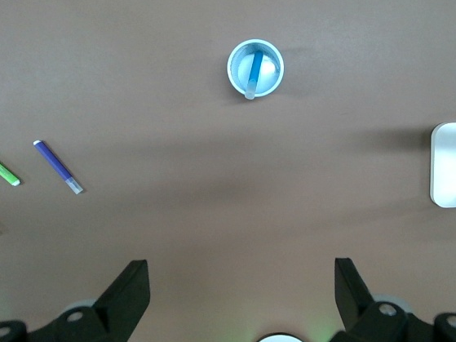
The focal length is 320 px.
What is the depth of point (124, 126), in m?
0.62
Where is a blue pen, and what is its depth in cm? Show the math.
Location: (41, 146)
Edges: (35, 140), (80, 191)
Size in the image = √((80 - 35)² + (191 - 140)²) = 68 px
Real size ≈ 13.2 cm
Distance = focal length × real size / size in the image = 320 × 13.2 / 68 = 62.1 cm
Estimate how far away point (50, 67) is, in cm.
60.6
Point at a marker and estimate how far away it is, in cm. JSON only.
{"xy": [11, 179], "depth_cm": 64.5}
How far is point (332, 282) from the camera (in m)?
0.68
